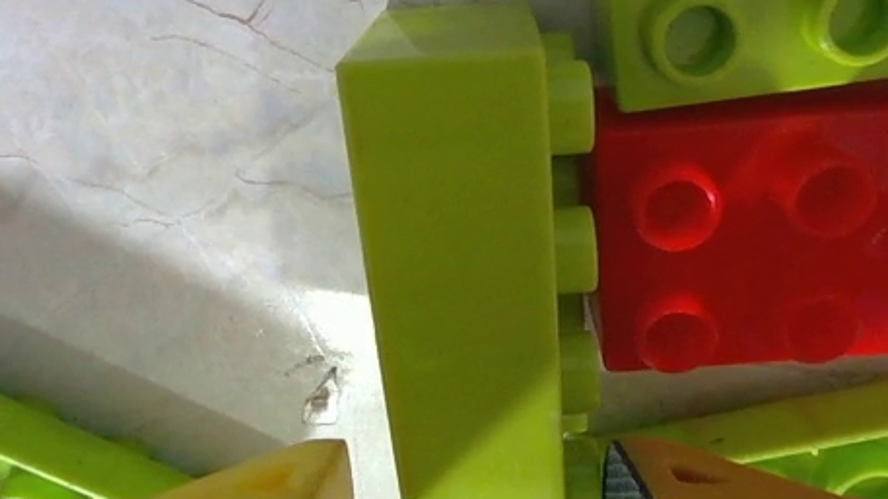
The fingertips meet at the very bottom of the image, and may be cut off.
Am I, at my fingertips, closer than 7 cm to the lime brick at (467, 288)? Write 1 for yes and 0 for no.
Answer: 1
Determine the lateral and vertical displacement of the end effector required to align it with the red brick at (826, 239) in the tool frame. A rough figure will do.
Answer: Right 4 cm, up 3 cm.
